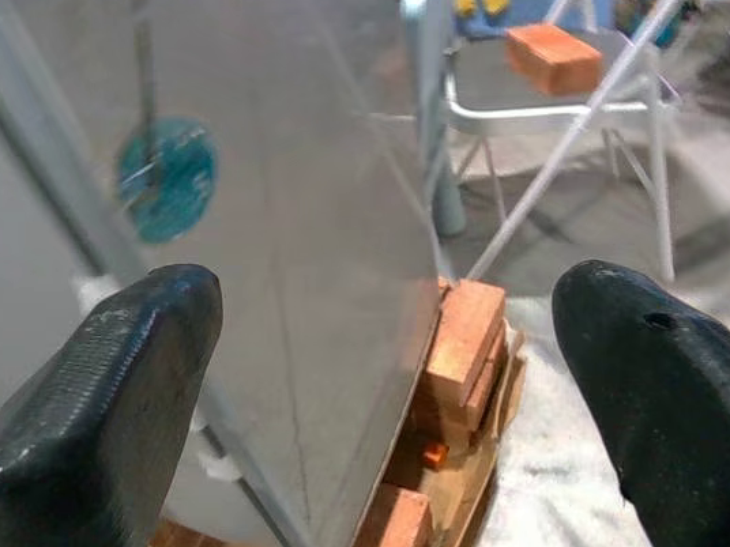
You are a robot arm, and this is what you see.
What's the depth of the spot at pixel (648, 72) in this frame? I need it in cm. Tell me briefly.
I'd say 85.6 centimetres.
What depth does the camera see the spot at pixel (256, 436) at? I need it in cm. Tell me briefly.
The camera is 42.3 centimetres from the spot at pixel (256, 436).
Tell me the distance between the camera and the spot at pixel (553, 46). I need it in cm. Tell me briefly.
Around 96.6 centimetres.
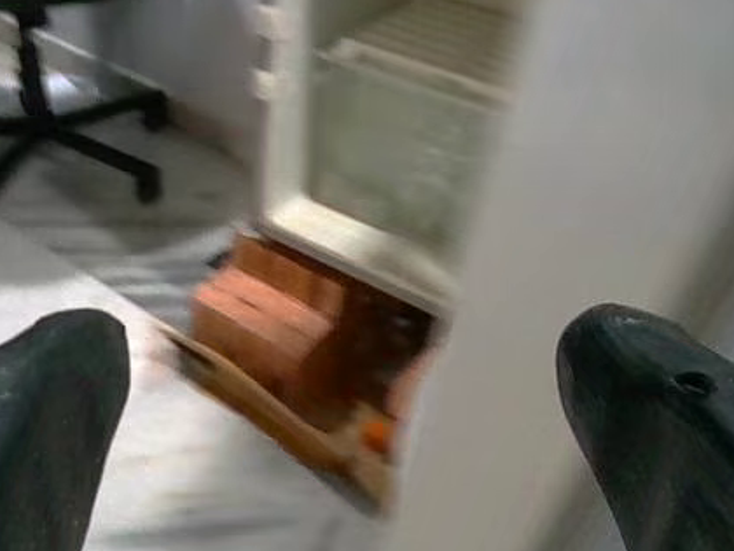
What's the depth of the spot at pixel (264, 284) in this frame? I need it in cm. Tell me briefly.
I'd say 104.8 centimetres.
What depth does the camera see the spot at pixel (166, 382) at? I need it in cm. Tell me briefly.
The camera is 104.2 centimetres from the spot at pixel (166, 382).
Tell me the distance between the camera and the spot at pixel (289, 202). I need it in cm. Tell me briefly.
Around 101.4 centimetres.
